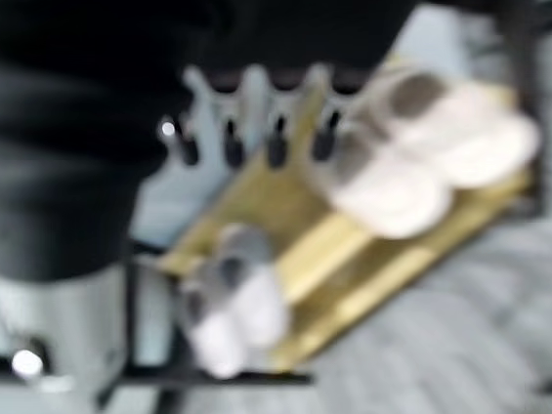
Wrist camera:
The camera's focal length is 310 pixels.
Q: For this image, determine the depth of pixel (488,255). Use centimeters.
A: Close to 55 cm.
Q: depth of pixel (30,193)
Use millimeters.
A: Estimated at 60 mm.
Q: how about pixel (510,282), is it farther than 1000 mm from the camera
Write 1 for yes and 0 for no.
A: 0
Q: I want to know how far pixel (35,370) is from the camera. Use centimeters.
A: That's 9 cm.
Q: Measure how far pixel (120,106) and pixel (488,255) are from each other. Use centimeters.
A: roughly 64 cm
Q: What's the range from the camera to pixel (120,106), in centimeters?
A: Approximately 6 cm.
